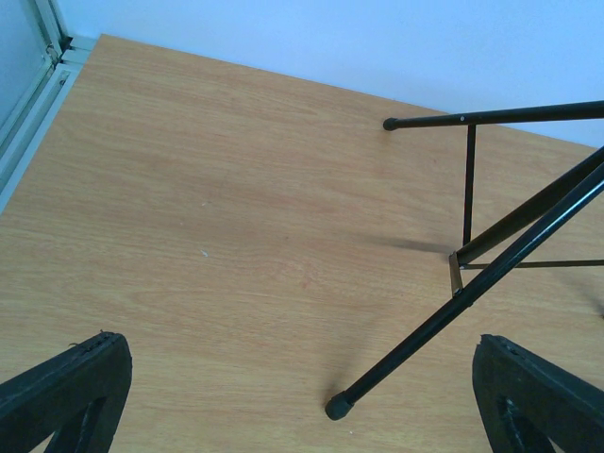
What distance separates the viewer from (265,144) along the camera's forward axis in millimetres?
475

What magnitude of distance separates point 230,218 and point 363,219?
161mm

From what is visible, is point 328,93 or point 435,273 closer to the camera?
point 435,273

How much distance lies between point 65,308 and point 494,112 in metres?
0.443

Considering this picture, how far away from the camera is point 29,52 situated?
468 millimetres

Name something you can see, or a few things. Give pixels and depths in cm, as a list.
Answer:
- music stand (472, 284): 27.9 cm

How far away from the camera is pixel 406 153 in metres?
0.526

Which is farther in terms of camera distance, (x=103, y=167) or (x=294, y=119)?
(x=294, y=119)

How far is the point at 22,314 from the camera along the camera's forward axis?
32.1cm

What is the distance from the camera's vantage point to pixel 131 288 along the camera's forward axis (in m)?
0.352

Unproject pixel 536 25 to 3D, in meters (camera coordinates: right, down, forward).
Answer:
(0.301, -0.251, 0.464)

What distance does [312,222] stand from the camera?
0.435m

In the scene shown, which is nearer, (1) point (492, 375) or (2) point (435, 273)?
(1) point (492, 375)

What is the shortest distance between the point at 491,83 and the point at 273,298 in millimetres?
452

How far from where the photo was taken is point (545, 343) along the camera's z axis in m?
0.427

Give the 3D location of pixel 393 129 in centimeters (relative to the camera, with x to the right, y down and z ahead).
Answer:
(13.7, -13.6, 53.6)

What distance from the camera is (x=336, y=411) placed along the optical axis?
32.5 centimetres

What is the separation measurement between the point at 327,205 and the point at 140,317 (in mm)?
240
